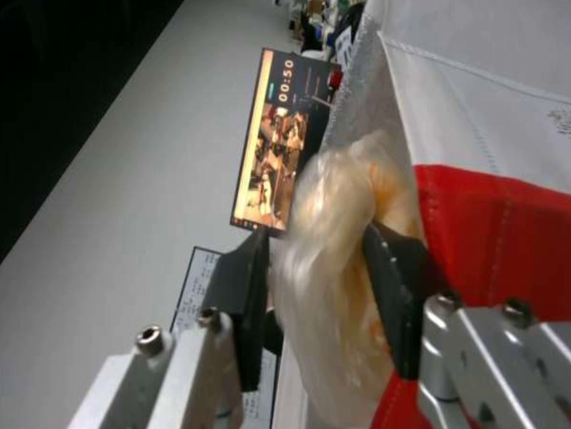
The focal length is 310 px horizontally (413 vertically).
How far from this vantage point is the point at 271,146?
1118mm

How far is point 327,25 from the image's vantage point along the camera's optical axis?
1.537 metres

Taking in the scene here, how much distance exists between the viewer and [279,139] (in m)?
1.116

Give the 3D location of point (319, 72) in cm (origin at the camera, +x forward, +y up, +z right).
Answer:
(110.2, 37.9, 12.0)

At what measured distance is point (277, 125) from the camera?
111.4 centimetres

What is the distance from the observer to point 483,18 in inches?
10.01

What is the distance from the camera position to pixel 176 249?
2.342 m

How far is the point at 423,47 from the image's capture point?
23.2cm

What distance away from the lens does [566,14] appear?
26.6 centimetres

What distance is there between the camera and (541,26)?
0.256 meters

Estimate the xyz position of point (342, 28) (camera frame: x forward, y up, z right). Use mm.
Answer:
(1216, 548, 225)
